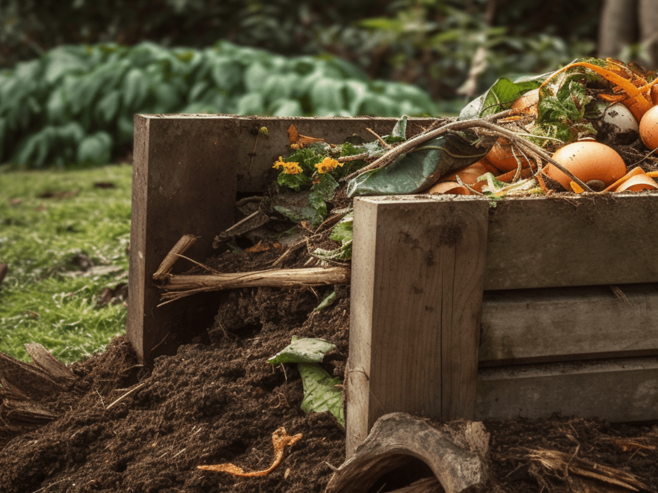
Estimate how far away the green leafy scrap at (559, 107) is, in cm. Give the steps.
Edges: (527, 127), (594, 127)
Real size ≈ 17.9 cm
Apparent size = 594 - 527 = 67 px
Focal length ≈ 800 px
Distance = focal length * real size / apparent size = 800 * 17.9 / 67 = 213.7 cm
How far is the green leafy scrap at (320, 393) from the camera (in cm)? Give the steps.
Edges: (298, 363), (343, 424)
Real size ≈ 17.3 cm
Apparent size = sqrt((343 - 298)^2 + (424 - 363)^2) = 76 px
Distance = focal length * real size / apparent size = 800 * 17.3 / 76 = 182.1 cm
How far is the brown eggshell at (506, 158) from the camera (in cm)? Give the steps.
Edges: (498, 140), (530, 167)
Real size ≈ 11.7 cm
Apparent size = sqrt((530 - 498)^2 + (167 - 140)^2) = 42 px
Distance = focal length * real size / apparent size = 800 * 11.7 / 42 = 222.9 cm
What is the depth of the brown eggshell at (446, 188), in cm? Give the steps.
Edges: (427, 191), (470, 192)
Real size ≈ 10.4 cm
Apparent size = sqrt((470 - 427)^2 + (192 - 191)^2) = 43 px
Distance = focal length * real size / apparent size = 800 * 10.4 / 43 = 193.5 cm
